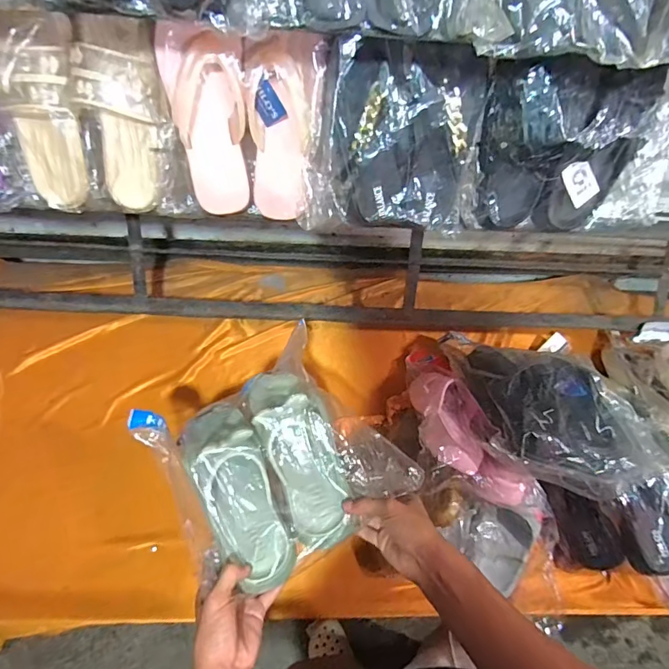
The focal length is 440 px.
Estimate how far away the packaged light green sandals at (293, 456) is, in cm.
57.9
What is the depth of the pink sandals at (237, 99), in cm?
52.9
